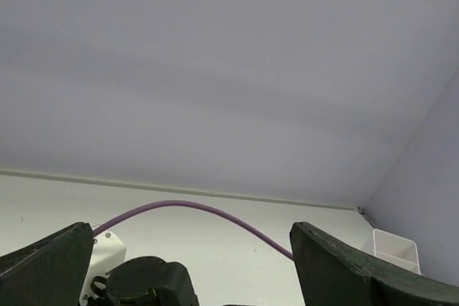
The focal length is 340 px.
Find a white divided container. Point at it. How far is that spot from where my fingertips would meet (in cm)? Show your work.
Where the fingertips would meet: pixel (190, 228), depth: about 14.9 cm
White divided container: pixel (396, 250), depth: about 69.7 cm
Ahead = object depth - fingertip depth = 69.7 - 14.9 = 54.8 cm
Right of the fingertips: about 40.9 cm
Down from the fingertips: about 10.7 cm
Distance = sqrt(ahead^2 + right^2 + down^2) = sqrt(54.8^2 + 40.9^2 + 10.7^2) = 69.2 cm
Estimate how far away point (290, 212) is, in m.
0.923
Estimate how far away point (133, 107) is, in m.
0.739
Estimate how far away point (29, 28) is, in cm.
60.8
